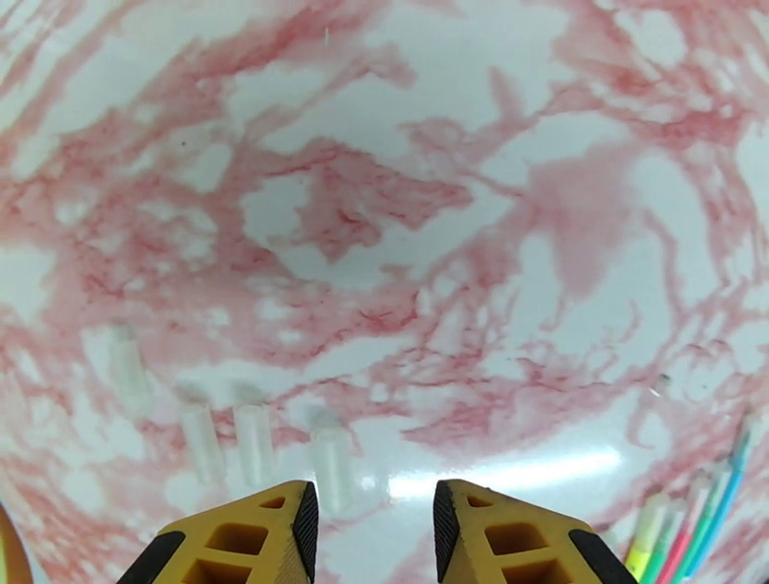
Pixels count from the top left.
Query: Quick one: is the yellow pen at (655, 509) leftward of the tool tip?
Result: No.
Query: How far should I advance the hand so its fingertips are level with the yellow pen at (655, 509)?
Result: Around 2.9 cm.
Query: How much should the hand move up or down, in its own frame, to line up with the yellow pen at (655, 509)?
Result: Down by 9.6 cm.
